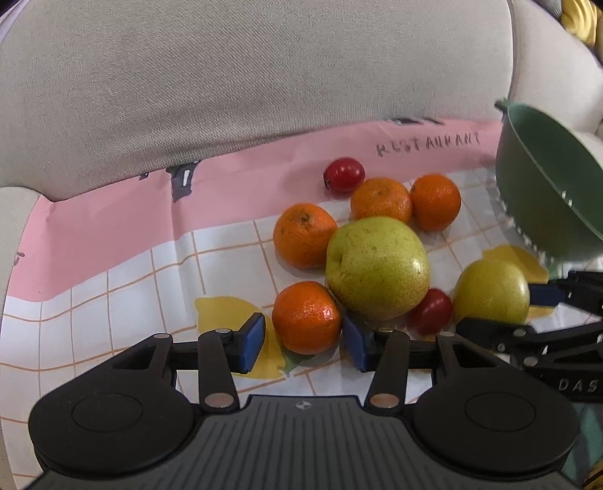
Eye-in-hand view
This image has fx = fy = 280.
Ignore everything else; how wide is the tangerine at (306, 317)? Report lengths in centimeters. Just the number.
3.7
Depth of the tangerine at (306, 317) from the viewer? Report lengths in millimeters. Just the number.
146
